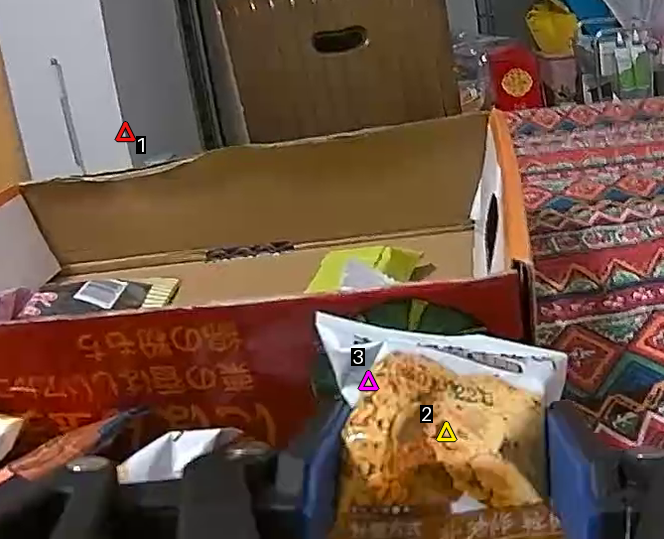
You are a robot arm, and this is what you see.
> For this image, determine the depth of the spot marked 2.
12.0 centimeters
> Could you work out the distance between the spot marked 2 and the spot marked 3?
1.8 centimeters
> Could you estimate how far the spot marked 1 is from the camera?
288.1 centimeters
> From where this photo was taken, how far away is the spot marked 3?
13.1 centimeters
